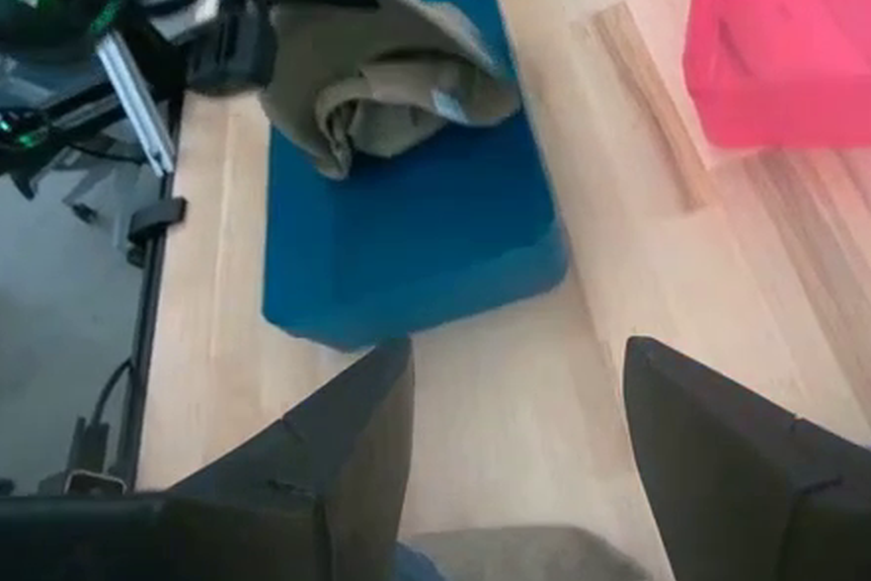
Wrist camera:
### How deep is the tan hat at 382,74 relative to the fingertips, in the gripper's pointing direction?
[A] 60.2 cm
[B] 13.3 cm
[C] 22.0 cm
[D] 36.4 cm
D

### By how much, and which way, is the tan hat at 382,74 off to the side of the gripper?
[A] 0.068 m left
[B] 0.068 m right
A

